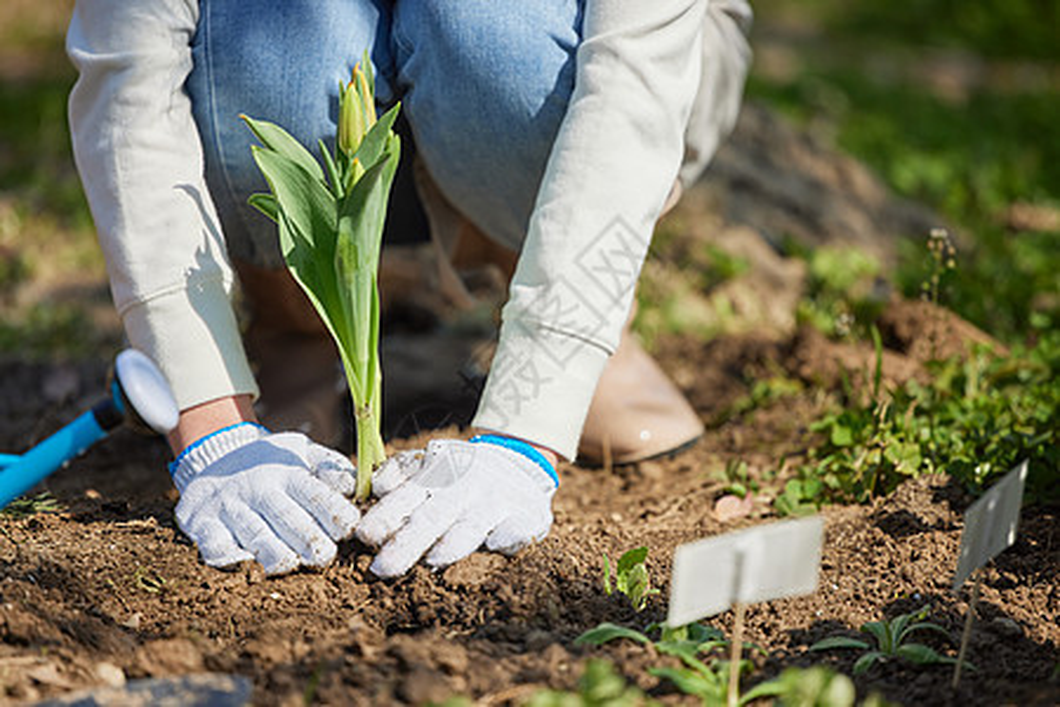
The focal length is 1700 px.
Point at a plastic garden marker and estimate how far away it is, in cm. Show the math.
Pixel: (988, 540)
Opposite edges: (955, 686), (1021, 463)
Apparent size = sqrt((1021 - 955)^2 + (686 - 463)^2) = 233 px
Real size ≈ 12.9 cm
Distance = focal length * real size / apparent size = 1700 * 12.9 / 233 = 94.1 cm
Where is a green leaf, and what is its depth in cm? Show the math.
Pixel: (361, 269)
Opposite edges: (356, 404), (368, 170)
Apparent size = sqrt((368 - 356)^2 + (404 - 170)^2) = 234 px
Real size ≈ 14.2 cm
Distance = focal length * real size / apparent size = 1700 * 14.2 / 234 = 103.2 cm
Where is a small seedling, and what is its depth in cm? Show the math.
Pixel: (891, 642)
Opposite edges: (811, 646), (948, 639)
Apparent size = sqrt((948 - 811)^2 + (646 - 639)^2) = 137 px
Real size ≈ 7.9 cm
Distance = focal length * real size / apparent size = 1700 * 7.9 / 137 = 98.0 cm
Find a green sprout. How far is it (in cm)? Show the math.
Pixel: (338, 236)
Opposite edges: (366, 53), (366, 496)
Apparent size = 496 - 53 = 443 px
Real size ≈ 27.0 cm
Distance = focal length * real size / apparent size = 1700 * 27.0 / 443 = 103.6 cm
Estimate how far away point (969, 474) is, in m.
1.18
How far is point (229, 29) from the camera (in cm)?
118.0
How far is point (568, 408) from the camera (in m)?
1.09
